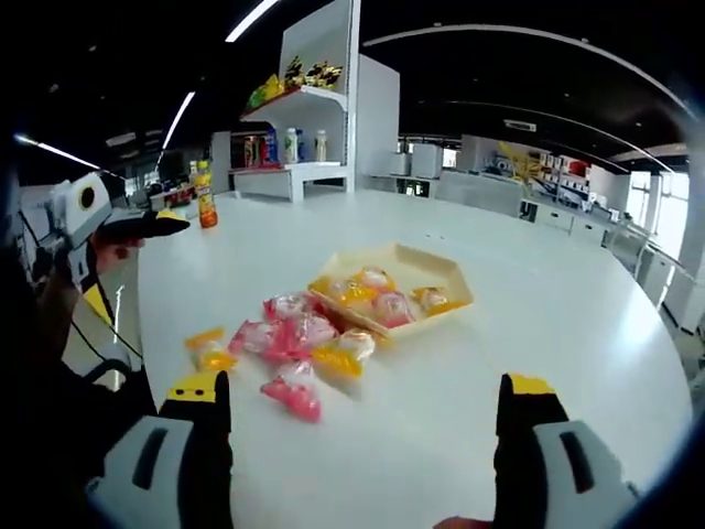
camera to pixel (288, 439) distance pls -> ~13.1 cm
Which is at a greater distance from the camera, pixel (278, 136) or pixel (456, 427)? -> Pixel (278, 136)
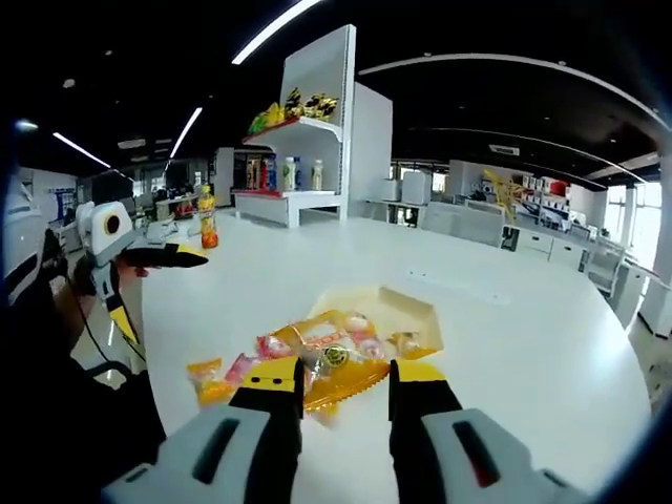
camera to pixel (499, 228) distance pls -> ~88.9 cm
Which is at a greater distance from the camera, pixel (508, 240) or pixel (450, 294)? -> Pixel (508, 240)
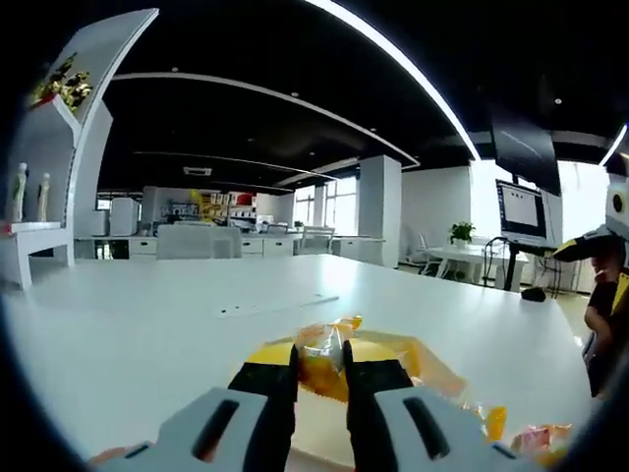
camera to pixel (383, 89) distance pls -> ~215.1 cm
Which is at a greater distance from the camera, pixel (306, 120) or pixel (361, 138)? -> Pixel (361, 138)
